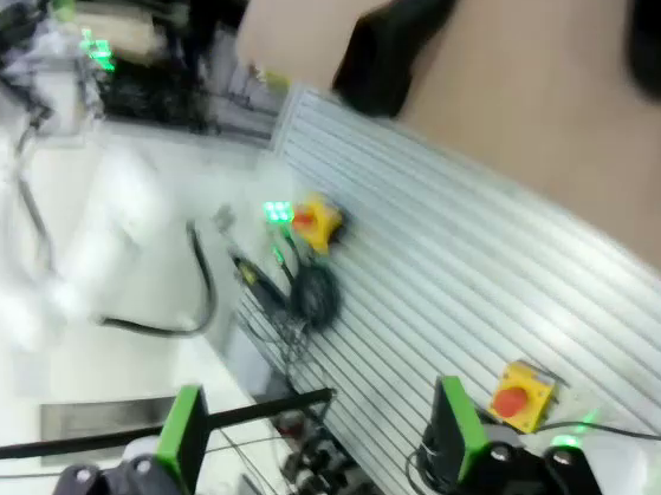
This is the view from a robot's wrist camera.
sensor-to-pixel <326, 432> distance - 866 mm
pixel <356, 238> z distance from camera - 822 mm
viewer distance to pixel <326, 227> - 808 mm
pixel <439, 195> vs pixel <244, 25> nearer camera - pixel <439, 195>
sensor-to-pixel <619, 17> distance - 347 mm
